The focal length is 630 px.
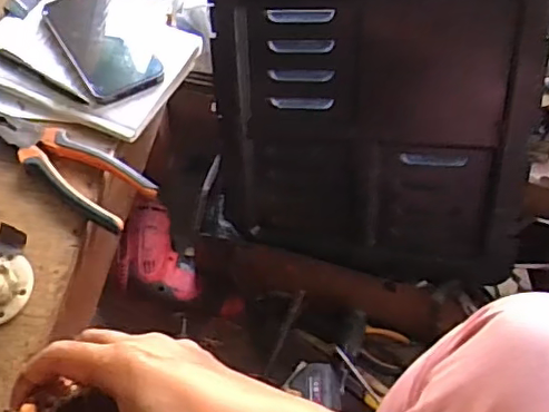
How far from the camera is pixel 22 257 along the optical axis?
0.538 m

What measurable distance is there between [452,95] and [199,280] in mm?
400

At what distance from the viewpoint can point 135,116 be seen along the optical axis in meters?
0.614

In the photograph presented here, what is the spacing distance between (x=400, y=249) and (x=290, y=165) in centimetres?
16.8

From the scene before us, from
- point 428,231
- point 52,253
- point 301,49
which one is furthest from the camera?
point 428,231

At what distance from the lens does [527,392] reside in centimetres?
37.5

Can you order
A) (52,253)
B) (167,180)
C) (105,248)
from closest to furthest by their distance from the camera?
(52,253)
(105,248)
(167,180)

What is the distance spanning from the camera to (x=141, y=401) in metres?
0.292

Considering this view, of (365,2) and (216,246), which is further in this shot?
(216,246)

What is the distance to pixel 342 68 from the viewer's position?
67.4 centimetres

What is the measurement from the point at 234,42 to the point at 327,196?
0.691 ft

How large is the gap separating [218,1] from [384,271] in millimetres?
374

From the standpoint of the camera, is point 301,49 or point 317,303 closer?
point 301,49

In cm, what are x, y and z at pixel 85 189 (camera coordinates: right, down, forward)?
(-17.5, -1.5, 57.3)

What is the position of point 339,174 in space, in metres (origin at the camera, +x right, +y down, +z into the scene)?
(0.074, -0.037, 0.734)

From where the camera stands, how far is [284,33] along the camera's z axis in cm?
67.6

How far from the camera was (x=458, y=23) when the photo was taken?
2.049ft

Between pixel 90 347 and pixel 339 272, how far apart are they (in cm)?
52.1

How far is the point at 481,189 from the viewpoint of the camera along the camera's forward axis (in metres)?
0.708

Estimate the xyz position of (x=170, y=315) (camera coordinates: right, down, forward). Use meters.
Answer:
(-0.139, 0.146, 0.835)

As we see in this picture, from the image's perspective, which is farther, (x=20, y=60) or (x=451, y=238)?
(x=451, y=238)

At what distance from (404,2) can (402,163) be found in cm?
17.8

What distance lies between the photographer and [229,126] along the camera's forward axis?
738mm
